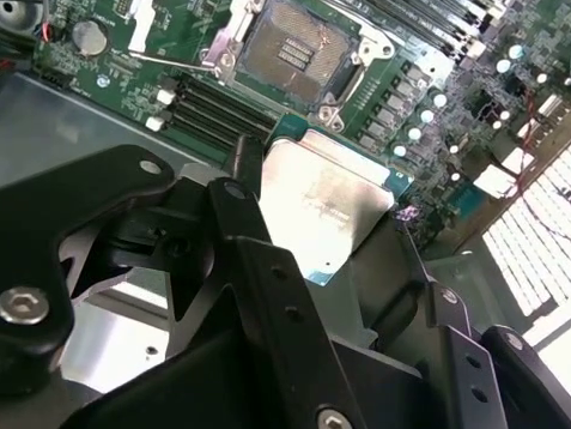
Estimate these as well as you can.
the spot at pixel column 256, row 147 camera range (inches): 5.5
range delta the spot at pixel column 117, row 373 minus the spot at pixel column 7, row 82 (inches): 6.0
distance from the spot at pixel column 117, row 373 to the spot at pixel column 442, row 187 (inches): 12.9
camera-to-spot at pixel column 279, row 302 distance (inches): 3.1
camera depth of the spot at pixel column 511, row 18 (inches): 11.0
estimated depth of the spot at pixel column 442, row 187 (inches): 13.5
range to the spot at pixel column 296, row 158 (inches): 5.4
